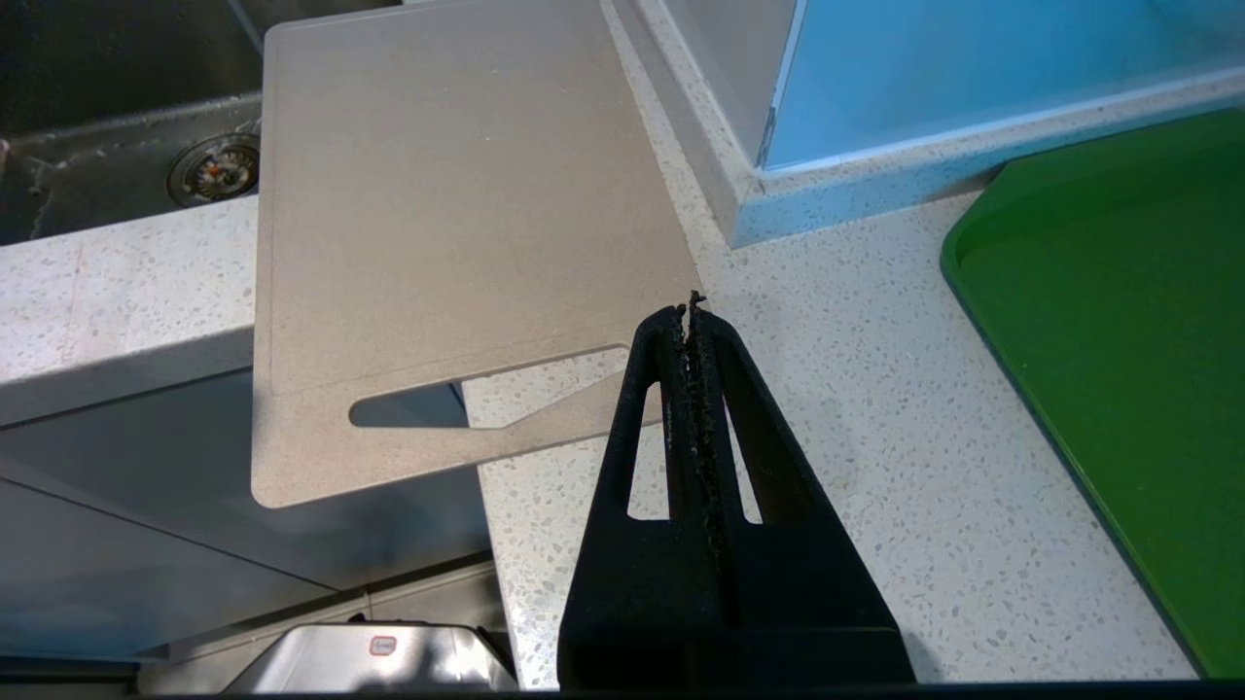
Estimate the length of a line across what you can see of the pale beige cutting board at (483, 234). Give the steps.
Actual size ≈ 25.2 cm
Edges: (256, 269), (672, 205)
Size in the image = √((672 − 256)² + (269 − 205)²) = 421 px
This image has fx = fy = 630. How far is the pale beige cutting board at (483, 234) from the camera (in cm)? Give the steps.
Distance = focal length × actual size ÷ size in the image = 630 × 25.2 ÷ 421 = 37.7 cm
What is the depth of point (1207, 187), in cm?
39.8
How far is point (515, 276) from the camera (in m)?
0.36
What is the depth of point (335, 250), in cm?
37.4
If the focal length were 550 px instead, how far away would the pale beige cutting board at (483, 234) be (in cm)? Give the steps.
Distance = focal length × actual size ÷ size in the image = 550 × 25.2 ÷ 421 = 32.9 cm
